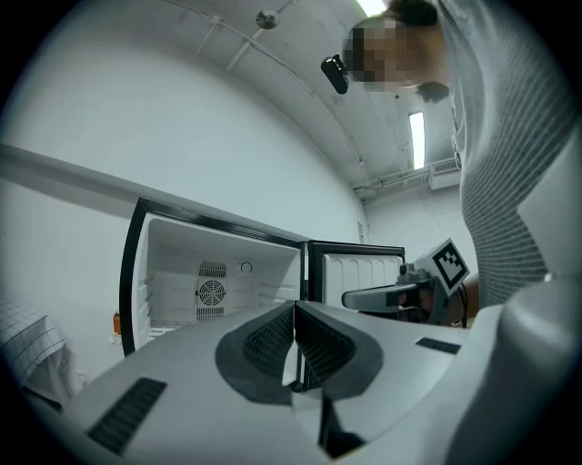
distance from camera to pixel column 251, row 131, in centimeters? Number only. 108.6
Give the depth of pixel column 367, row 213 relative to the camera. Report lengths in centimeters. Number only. 370.2
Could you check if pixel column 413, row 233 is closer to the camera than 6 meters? yes
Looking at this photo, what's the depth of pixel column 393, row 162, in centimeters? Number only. 242.3
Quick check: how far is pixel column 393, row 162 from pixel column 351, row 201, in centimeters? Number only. 132.5
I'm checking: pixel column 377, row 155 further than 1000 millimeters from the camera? yes
